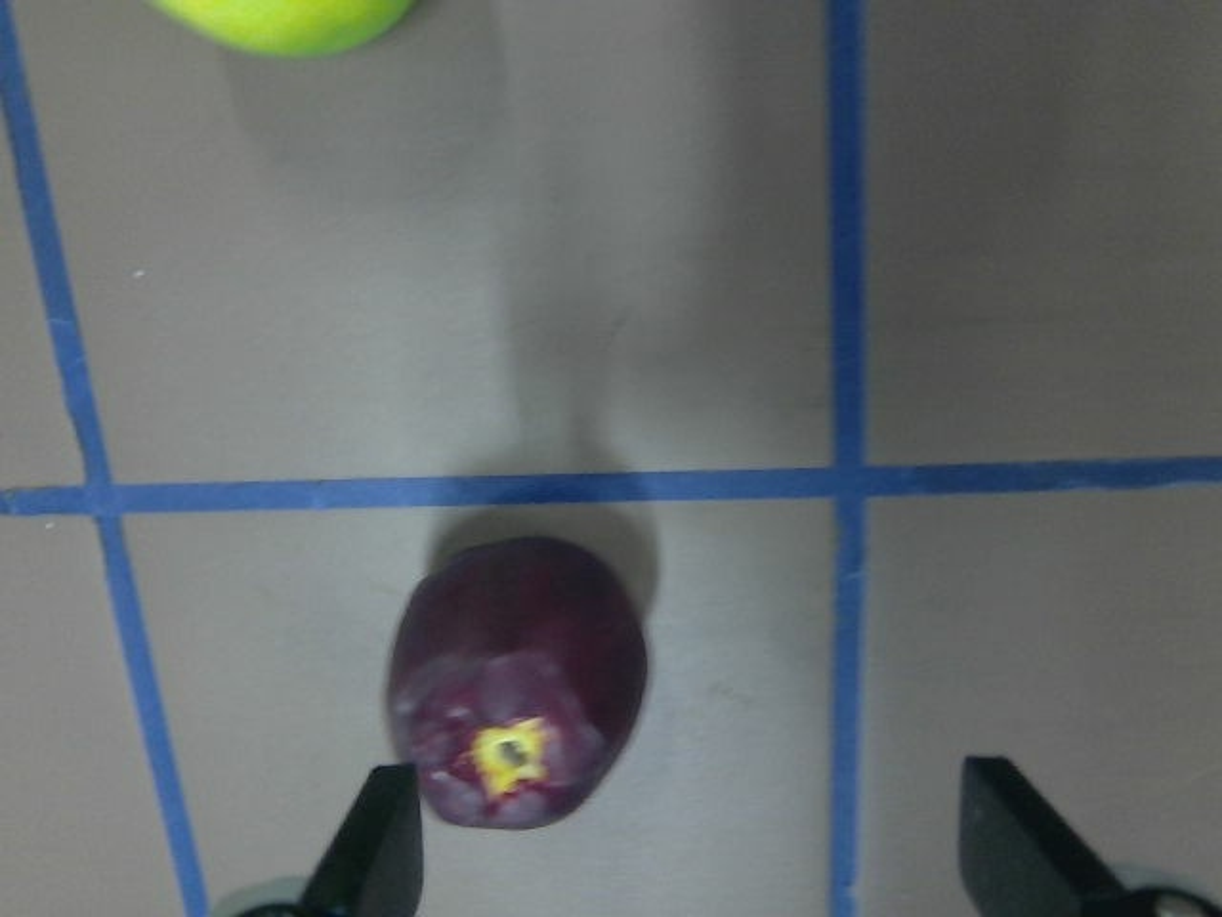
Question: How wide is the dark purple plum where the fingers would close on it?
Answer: 7.1 centimetres.

